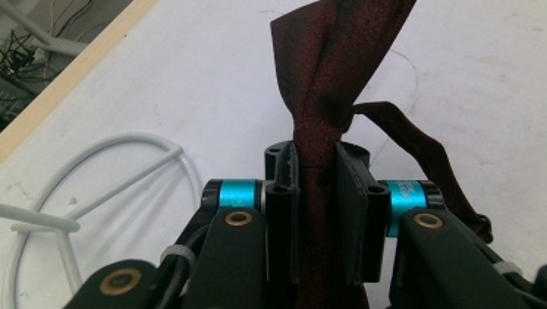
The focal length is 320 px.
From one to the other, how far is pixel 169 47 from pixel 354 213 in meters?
0.228

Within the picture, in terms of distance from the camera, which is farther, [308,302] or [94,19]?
[94,19]

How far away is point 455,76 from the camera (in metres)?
0.168

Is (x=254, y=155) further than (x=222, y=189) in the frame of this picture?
Yes

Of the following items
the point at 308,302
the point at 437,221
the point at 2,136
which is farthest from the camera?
the point at 2,136

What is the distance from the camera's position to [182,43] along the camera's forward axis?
25.2 centimetres

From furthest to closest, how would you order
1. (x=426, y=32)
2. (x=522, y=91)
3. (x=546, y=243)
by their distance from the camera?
(x=426, y=32) → (x=522, y=91) → (x=546, y=243)

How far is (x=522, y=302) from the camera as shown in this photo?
4.6 cm

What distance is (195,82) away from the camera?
0.229 m

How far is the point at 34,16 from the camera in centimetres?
187.2

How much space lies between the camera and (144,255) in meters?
0.183

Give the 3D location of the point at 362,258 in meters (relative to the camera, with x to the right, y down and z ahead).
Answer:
(0.021, 0.025, 0.075)

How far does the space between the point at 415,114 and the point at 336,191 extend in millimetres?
97

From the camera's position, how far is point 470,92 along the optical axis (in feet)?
0.530

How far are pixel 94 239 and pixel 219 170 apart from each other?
0.090 metres

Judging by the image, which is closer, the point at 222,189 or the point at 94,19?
the point at 222,189

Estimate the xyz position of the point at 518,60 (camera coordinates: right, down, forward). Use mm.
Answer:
(128, -49, 161)

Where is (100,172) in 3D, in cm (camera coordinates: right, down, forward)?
(-11.9, 1.2, 22.1)

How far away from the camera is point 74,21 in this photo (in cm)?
171.4

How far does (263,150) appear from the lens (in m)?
0.187

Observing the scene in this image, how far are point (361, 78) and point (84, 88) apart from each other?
0.256m

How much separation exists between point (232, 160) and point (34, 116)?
0.772 ft

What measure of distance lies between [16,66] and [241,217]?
2.069 meters
